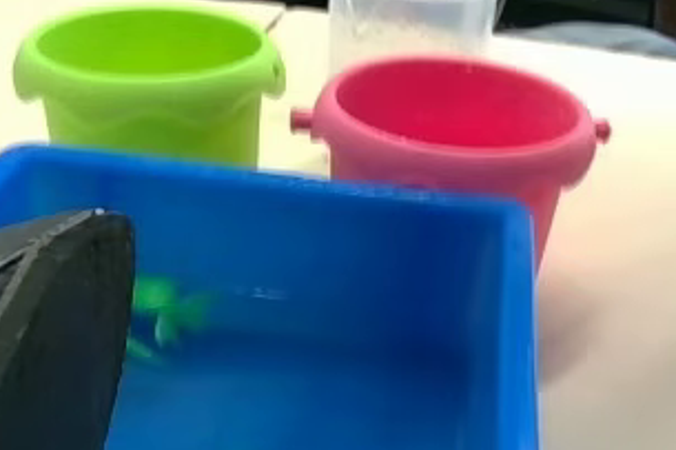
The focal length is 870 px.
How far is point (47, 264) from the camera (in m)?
0.071
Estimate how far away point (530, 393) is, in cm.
21.1
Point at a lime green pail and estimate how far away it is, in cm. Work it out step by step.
Position in the image: (200, 98)
Edge pixels: (16, 61), (271, 95)
Size in pixels = sqrt((271 - 16)^2 + (95 - 61)^2) = 257 px
Real size ≈ 10.5 cm
Distance from the camera = focal length * real size / size in pixels = 870 * 10.5 / 257 = 35.5 cm
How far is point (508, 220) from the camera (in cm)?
29.1
